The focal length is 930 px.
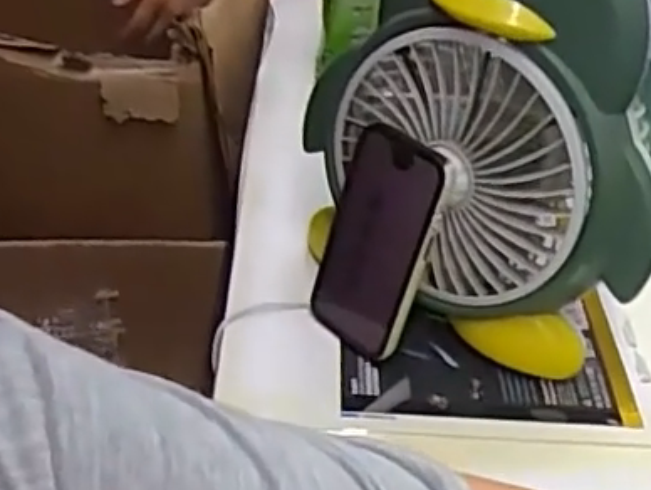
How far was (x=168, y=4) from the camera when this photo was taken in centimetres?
108.5

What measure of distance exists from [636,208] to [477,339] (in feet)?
0.488

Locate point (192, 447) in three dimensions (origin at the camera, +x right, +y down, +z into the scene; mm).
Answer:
(-38, 58, 264)

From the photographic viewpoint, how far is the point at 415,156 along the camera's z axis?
58.8 cm

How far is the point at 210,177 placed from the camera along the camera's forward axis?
0.969 meters

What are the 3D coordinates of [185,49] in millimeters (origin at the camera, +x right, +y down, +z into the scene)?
(-139, -193, 926)

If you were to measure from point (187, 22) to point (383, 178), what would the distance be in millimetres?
402

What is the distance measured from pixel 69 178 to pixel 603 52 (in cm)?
59.8

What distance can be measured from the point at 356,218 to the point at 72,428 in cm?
39.8

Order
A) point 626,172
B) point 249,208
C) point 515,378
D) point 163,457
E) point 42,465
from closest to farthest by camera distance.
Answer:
point 42,465
point 163,457
point 626,172
point 515,378
point 249,208

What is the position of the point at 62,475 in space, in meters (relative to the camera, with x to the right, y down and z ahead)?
(-0.066, 0.058, 0.232)

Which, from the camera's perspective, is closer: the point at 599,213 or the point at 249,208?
the point at 599,213

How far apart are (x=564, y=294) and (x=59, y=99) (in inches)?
21.55

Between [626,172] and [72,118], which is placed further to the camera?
[72,118]

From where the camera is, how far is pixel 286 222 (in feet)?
3.040

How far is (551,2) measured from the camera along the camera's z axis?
53.9 cm

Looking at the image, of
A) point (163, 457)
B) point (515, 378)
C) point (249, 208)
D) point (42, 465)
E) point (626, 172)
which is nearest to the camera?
point (42, 465)

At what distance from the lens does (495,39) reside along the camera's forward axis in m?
0.562

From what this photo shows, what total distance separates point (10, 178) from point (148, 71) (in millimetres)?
183

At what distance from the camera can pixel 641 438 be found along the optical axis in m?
0.604

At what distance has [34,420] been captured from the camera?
23.4 centimetres

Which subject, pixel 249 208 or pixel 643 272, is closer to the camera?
pixel 643 272

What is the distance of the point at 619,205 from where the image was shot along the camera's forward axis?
55.7 cm
